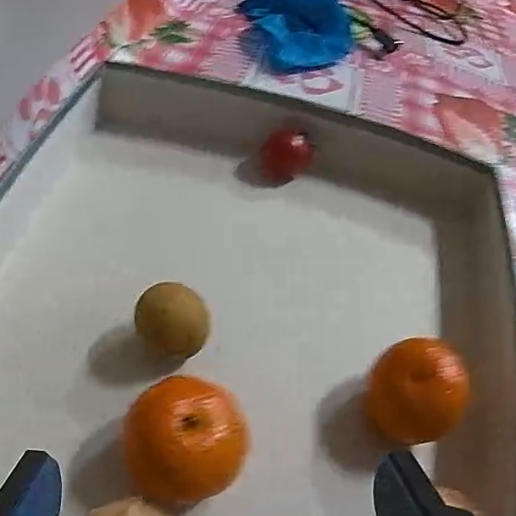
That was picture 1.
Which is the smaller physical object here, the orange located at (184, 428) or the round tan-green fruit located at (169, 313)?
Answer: round tan-green fruit
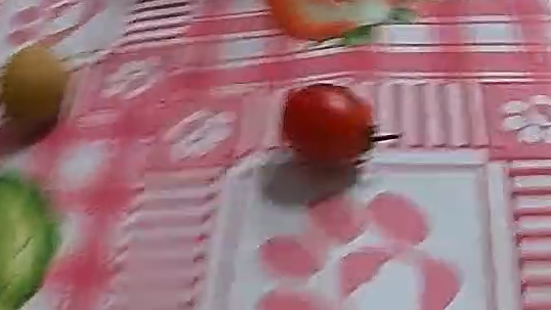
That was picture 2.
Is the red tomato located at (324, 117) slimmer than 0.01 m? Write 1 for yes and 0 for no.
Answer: 0
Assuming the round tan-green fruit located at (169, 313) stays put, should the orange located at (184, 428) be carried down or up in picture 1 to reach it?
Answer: up
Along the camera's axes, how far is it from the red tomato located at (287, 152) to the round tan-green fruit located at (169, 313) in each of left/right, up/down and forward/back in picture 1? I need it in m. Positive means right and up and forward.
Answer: [-0.049, -0.077, -0.067]
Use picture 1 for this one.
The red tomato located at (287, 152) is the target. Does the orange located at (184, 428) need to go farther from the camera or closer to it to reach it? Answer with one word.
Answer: farther
